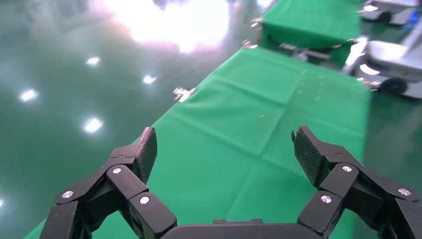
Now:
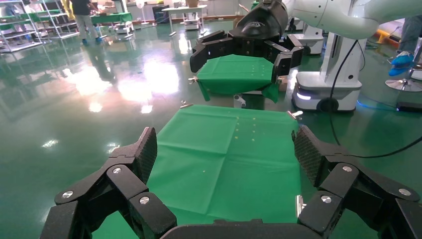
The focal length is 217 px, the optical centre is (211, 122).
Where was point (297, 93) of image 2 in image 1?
[362, 65]
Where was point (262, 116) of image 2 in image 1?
[330, 76]
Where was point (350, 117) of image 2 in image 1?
[414, 106]
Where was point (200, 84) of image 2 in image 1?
[263, 27]
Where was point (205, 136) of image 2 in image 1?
[267, 82]
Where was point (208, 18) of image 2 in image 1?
out of view
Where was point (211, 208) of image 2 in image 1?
[265, 152]
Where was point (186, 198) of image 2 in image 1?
[242, 137]
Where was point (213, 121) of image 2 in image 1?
[276, 69]
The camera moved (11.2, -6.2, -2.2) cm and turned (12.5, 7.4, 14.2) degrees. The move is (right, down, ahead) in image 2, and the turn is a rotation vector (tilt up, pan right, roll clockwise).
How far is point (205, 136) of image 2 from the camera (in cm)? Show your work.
Same point in image 1: (267, 82)
Lens distortion: small
Corrected for the turn = (267, 82) rotated by (-12.5, -7.4, -14.2) degrees = (232, 121)
Parallax in x = 232 - 205 = 27 px
Pixels from centre = 232 - 211 = 21 px
Depth = (focal length * move right - pixels from centre * move ahead) / parallax = (217 * 11.2 - 21 * (-2.2)) / 27 = (2430.4 - (-46.2)) / 27 = 2476.6 / 27 = 91.7 cm
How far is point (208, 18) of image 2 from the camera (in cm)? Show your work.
Same point in image 1: out of view, so can't triangulate
Estimated depth: about 709.0 cm
